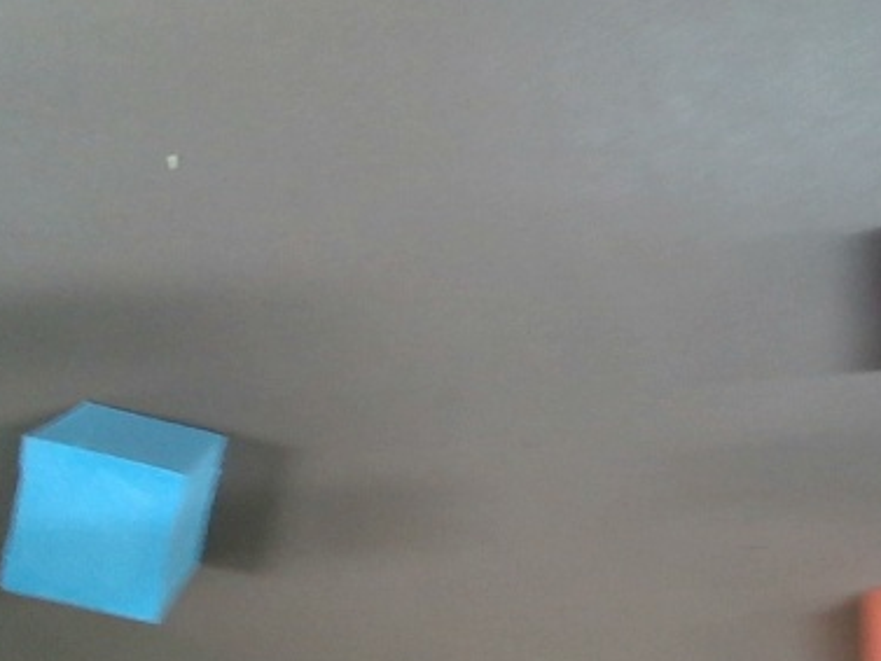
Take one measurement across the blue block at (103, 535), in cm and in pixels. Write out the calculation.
Real span ≈ 7.8 cm
Opposite edges: (87, 608), (130, 415)
Span in pixels = √((130 - 87)² + (608 - 415)²) = 198 px
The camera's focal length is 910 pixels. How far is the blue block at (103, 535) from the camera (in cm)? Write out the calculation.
Depth = focal length × real span / span in pixels = 910 × 7.8 / 198 = 35.8 cm
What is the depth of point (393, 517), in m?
0.404
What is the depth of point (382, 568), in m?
0.409
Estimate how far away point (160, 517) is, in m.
0.332
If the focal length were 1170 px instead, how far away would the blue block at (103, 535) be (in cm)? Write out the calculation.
Depth = focal length × real span / span in pixels = 1170 × 7.8 / 198 = 46.1 cm
